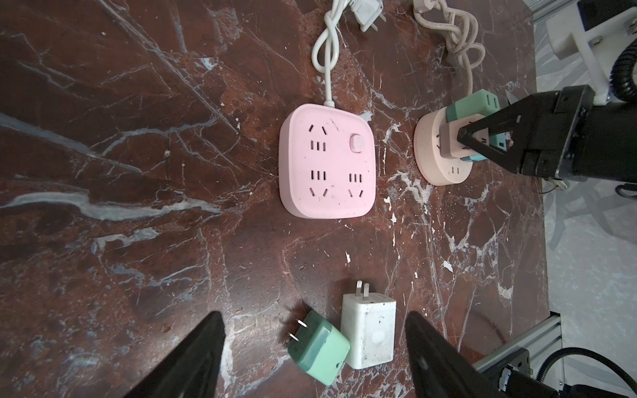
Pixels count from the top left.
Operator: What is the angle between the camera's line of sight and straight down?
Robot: Around 30°.
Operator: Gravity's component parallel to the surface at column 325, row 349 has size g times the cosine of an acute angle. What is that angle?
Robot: Around 90°.
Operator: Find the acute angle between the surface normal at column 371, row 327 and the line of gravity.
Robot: Around 1°.
